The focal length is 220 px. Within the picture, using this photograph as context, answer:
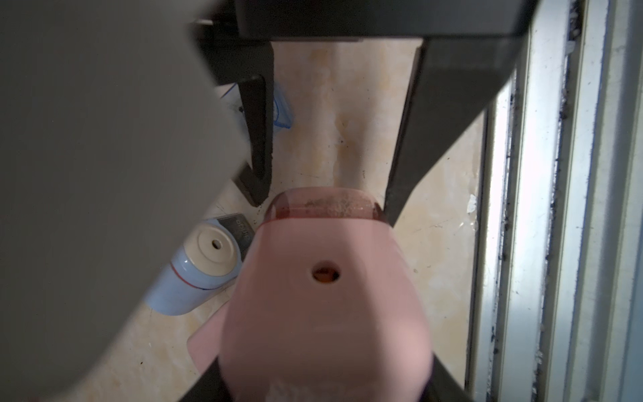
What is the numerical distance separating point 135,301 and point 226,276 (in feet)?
0.50

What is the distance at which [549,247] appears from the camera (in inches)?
6.74

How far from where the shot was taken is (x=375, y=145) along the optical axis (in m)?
0.20

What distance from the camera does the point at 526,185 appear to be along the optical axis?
0.566 feet

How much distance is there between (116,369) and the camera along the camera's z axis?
13.77 inches

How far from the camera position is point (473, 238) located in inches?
7.32

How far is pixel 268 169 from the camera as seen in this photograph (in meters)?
0.13

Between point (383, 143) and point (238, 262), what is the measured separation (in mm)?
158

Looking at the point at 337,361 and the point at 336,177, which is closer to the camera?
the point at 337,361

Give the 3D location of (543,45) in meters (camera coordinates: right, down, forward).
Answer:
(0.158, -0.104, 0.163)

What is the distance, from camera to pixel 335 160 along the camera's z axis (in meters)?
0.21

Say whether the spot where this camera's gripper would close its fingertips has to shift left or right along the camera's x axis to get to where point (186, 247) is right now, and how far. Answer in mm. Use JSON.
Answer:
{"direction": "left", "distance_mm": 103}

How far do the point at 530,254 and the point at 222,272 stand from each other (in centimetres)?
23.9

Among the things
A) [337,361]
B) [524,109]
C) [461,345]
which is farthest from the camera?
[461,345]

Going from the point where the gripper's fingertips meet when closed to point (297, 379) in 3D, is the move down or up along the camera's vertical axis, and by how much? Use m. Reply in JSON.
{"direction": "up", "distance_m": 0.019}

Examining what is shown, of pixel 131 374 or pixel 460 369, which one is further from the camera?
pixel 131 374

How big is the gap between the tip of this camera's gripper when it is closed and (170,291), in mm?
143

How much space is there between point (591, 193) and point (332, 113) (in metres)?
0.20

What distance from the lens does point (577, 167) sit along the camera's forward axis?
16.2 cm

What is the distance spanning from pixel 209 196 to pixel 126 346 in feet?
1.47

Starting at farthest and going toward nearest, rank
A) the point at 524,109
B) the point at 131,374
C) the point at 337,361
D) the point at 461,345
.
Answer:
the point at 131,374 → the point at 461,345 → the point at 524,109 → the point at 337,361

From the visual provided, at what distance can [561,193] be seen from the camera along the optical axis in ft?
0.55

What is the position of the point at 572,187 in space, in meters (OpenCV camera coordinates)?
(0.180, -0.008, 0.164)

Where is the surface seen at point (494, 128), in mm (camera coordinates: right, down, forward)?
(132, -51, 176)

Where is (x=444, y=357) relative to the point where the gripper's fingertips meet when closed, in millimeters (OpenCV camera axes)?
(105, 81, 104)

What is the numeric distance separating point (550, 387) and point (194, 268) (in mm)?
287

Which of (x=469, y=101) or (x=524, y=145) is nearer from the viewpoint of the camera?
(x=469, y=101)
